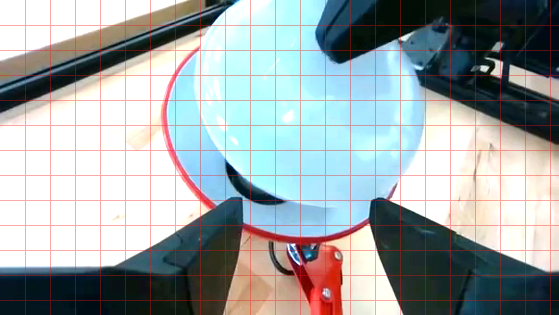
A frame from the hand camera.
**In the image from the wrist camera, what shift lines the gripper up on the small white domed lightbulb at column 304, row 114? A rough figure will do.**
0.00 m to the left / 0.04 m up

